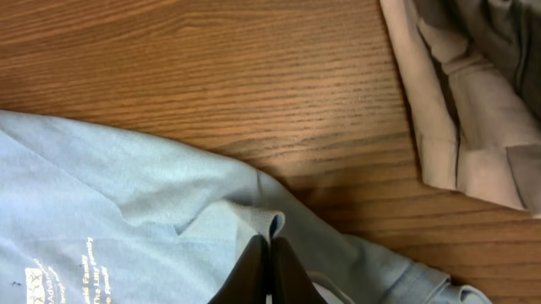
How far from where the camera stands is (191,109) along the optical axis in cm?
19.3

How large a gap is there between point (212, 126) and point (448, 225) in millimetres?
158

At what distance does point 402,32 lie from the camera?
0.148 meters

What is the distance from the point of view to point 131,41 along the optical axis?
20.4cm

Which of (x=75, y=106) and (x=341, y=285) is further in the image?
(x=75, y=106)

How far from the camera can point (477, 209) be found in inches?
6.03

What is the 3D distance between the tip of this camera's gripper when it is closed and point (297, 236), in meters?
0.073

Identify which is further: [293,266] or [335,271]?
[335,271]

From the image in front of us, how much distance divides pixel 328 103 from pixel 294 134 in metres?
0.029

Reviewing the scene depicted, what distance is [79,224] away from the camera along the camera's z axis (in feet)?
0.680

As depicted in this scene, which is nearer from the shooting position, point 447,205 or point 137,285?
point 447,205

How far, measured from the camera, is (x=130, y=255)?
0.197m

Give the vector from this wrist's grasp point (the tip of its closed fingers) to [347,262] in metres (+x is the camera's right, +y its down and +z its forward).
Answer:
(0.047, 0.031, 0.067)

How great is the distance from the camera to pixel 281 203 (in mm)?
168

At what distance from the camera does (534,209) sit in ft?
0.420

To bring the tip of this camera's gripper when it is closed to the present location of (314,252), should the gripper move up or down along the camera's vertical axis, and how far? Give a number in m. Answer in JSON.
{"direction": "down", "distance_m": 0.026}

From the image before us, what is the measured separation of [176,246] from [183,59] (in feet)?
0.429

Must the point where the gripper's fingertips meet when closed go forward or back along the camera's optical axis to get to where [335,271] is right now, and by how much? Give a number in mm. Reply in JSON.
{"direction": "forward", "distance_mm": 68}

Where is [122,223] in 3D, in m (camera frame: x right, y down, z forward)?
(-0.106, 0.053, 0.198)

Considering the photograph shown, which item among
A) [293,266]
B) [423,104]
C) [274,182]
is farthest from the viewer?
[274,182]

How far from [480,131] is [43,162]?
0.289 metres

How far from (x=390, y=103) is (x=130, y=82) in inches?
7.16

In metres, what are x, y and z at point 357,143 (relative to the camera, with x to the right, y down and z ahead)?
(0.055, -0.004, 0.168)

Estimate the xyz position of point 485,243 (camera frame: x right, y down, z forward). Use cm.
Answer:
(12.2, 5.2, 15.2)

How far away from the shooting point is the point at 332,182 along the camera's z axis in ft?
0.562

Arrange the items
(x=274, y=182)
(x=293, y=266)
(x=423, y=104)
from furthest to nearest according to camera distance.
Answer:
(x=274, y=182) → (x=423, y=104) → (x=293, y=266)

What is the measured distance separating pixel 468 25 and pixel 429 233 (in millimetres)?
111
